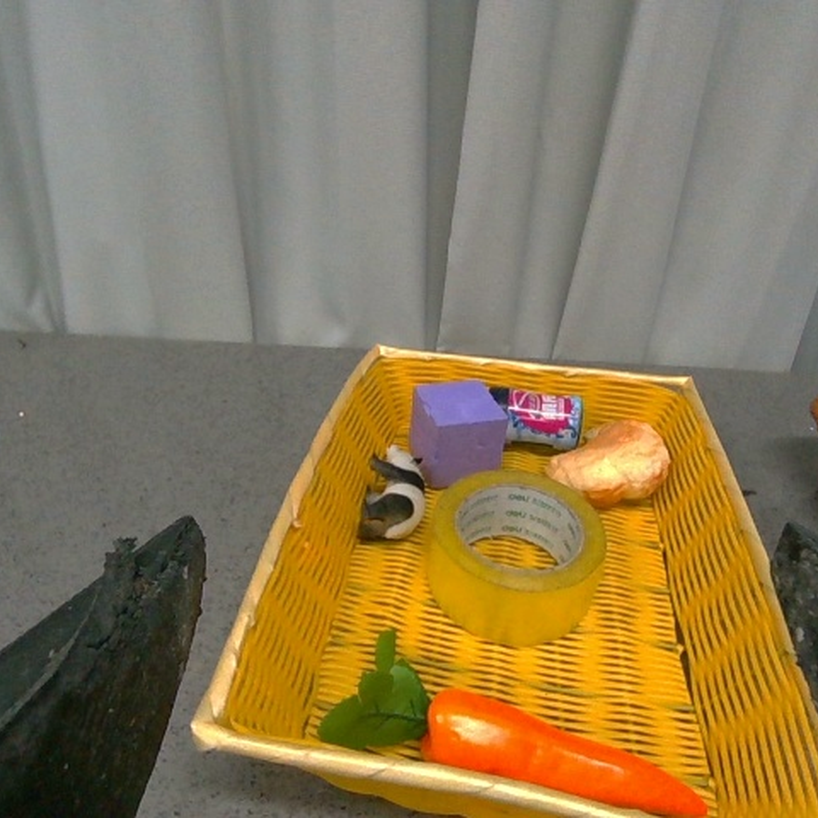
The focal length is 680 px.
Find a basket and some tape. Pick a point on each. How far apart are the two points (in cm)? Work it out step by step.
Basket: at (677, 672), depth ≈ 40.4 cm
Tape: at (510, 605), depth ≈ 39.6 cm
Offset in the image plane ≈ 11.0 cm
Depth offset = 40.4 − 39.6 = 0.8 cm
Distance = √(offset in the image plane² + depth offset²) = √(11.0² + 0.8²) = 11.0 cm
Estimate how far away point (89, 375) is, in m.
0.670
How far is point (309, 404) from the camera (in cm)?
64.1
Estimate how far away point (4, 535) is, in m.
0.483
